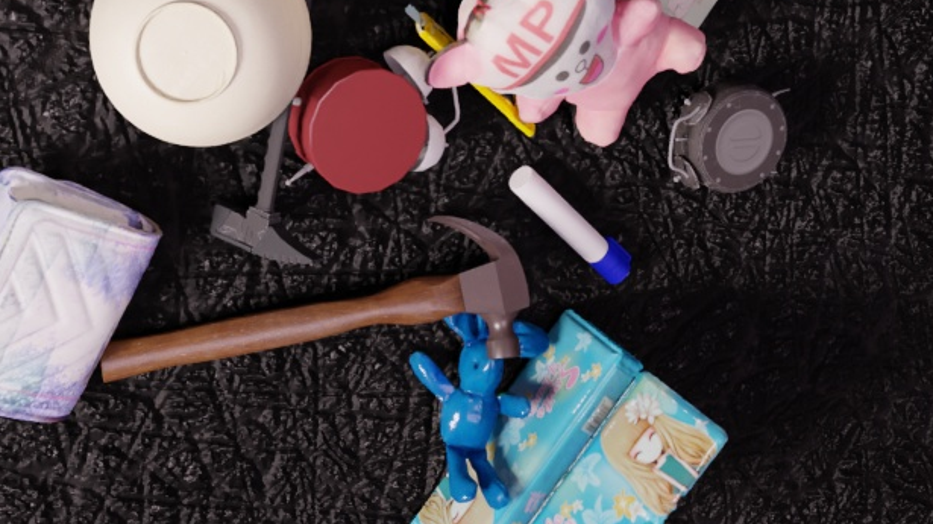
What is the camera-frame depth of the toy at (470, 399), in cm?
109.8
